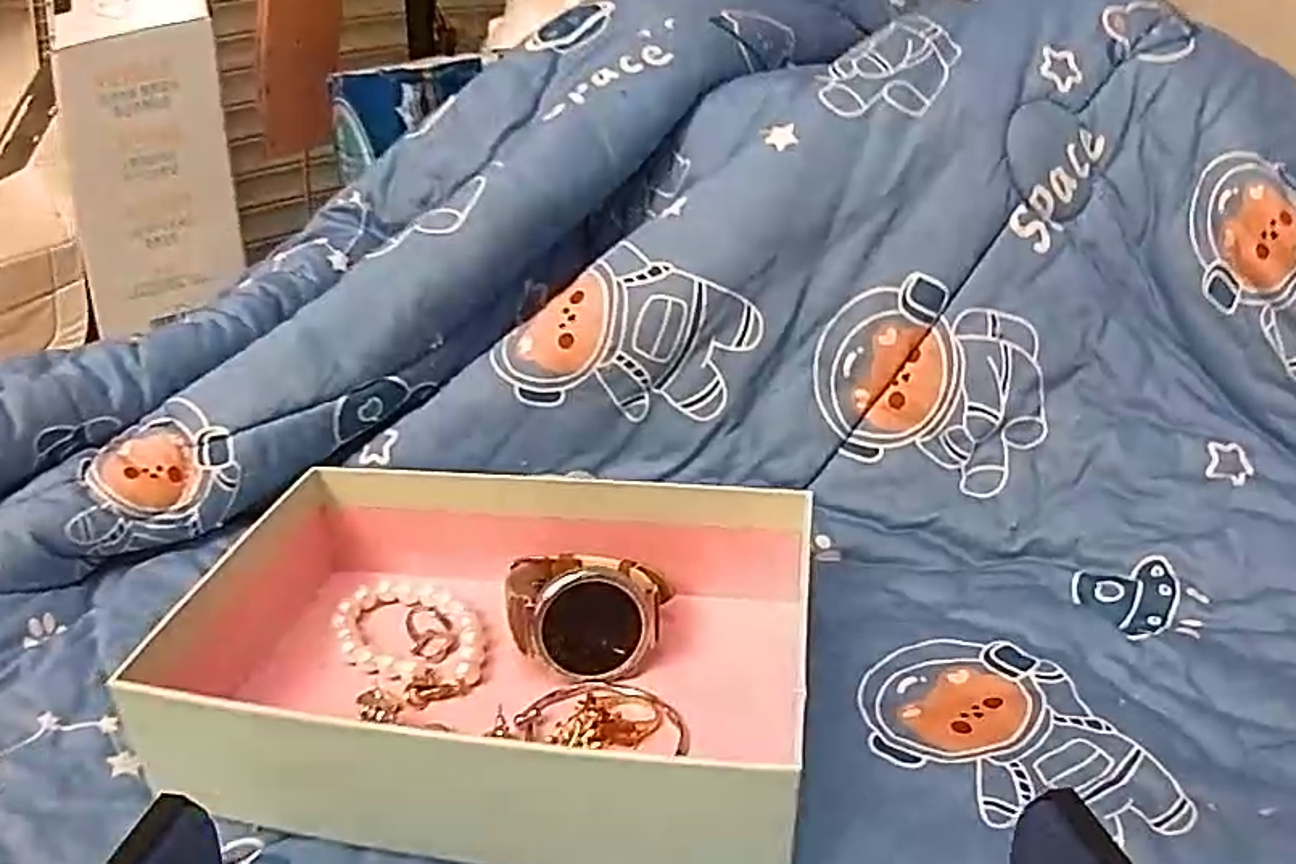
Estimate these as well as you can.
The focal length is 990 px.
If the pink-lined box at (242, 742) slid sideways at a constant speed, which way, right or left, would get it out of the photo sooner?

Left.

Would someone who claims the pink-lined box at (242, 742) lies left of the image centre be mistaken?

No.

Along a one-metre shelf, which could you line up fewer of, end to end: the pale green box at (697, 822) or the rose-gold watch at (581, 618)?

The pale green box.

